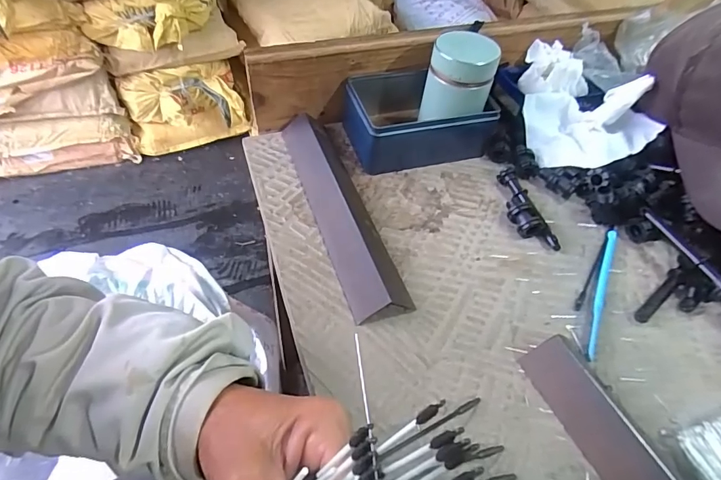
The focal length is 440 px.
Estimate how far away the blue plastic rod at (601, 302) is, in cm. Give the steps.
Endpoints: (612, 228), (587, 360)
Physical size ≈ 11.3 cm
Apparent size = √((612 − 587)² + (360 − 228)²) = 134 px
Distance from the camera = focal length × physical size ÷ apparent size = 440 × 11.3 ÷ 134 = 37.1 cm
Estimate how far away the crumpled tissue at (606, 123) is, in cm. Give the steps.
Endpoints: (524, 124), (664, 125)
Physical size ≈ 15.5 cm
Apparent size = √((664 − 524)² + (125 − 124)²) = 140 px
Distance from the camera = focal length × physical size ÷ apparent size = 440 × 15.5 ÷ 140 = 48.7 cm
